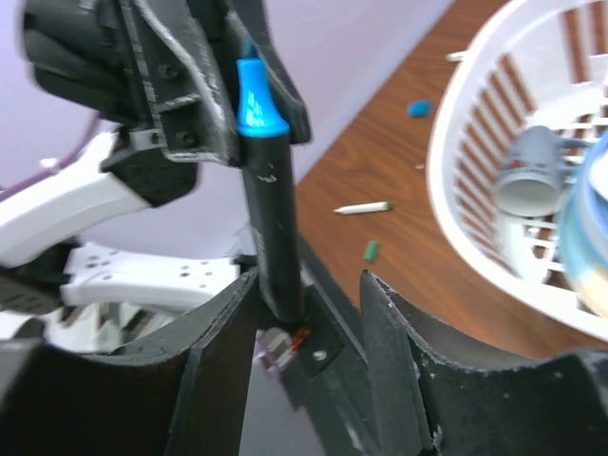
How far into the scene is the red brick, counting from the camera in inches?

This image doesn't seem to have a red brick in it.

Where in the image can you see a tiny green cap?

(370, 251)

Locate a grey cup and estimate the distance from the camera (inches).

(531, 180), 14.9 inches

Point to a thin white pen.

(364, 206)

